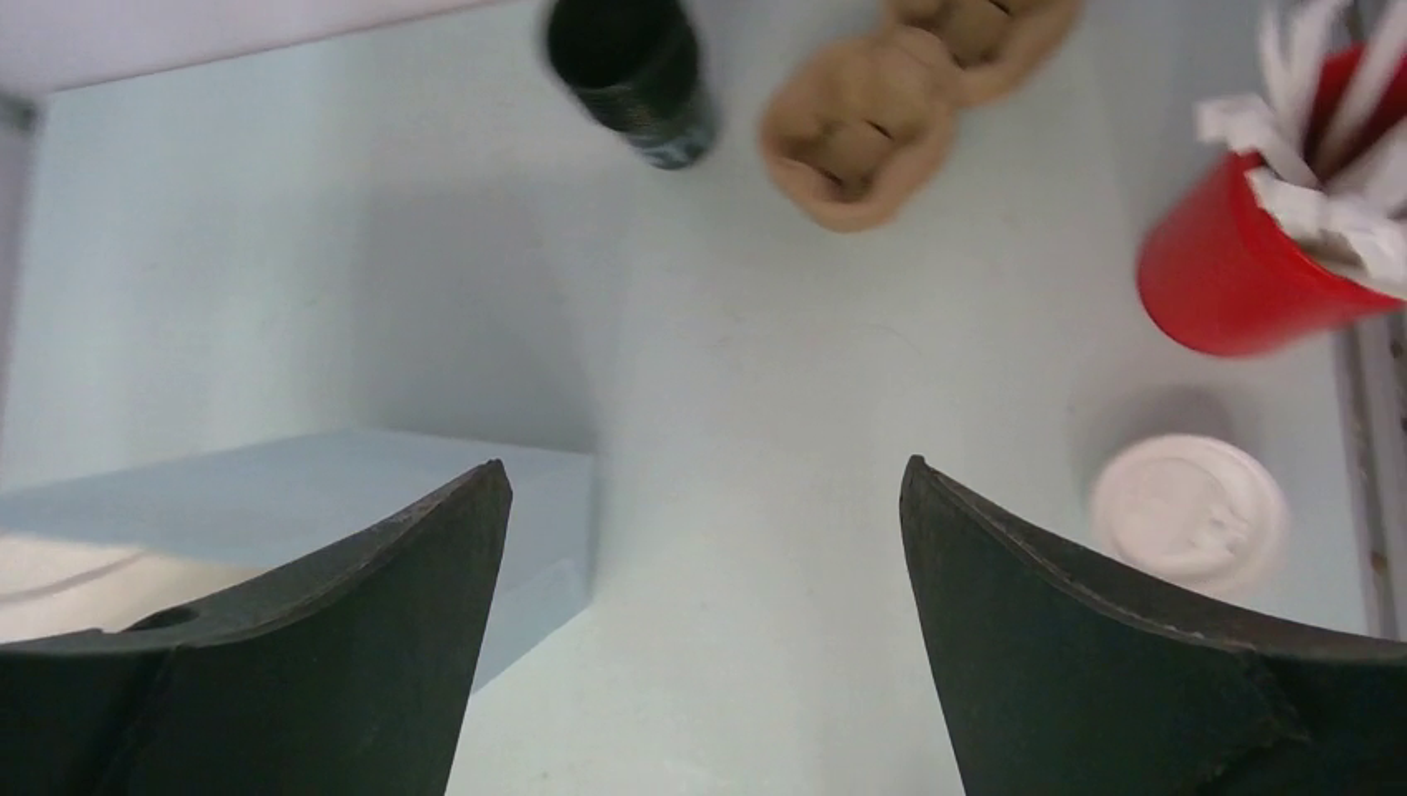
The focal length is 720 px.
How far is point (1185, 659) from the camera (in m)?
0.062
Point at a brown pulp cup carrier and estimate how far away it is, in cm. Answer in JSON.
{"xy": [856, 136], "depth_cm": 47.4}
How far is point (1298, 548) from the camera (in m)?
0.407
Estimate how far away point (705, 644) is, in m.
0.488
